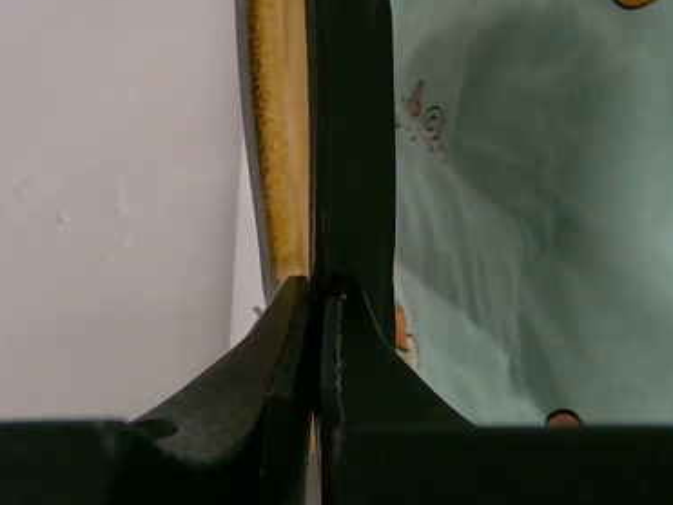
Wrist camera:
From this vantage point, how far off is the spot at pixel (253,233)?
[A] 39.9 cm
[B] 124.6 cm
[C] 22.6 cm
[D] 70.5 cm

D

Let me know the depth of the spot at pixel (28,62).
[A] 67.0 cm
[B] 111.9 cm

A

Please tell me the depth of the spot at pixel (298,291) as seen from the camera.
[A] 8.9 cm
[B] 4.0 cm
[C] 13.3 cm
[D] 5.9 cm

C

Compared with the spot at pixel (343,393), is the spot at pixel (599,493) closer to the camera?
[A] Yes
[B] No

A

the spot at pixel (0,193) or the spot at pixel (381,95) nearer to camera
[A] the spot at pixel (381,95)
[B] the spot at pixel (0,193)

A

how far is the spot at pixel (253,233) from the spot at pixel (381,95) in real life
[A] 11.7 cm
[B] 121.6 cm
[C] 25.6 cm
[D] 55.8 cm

D

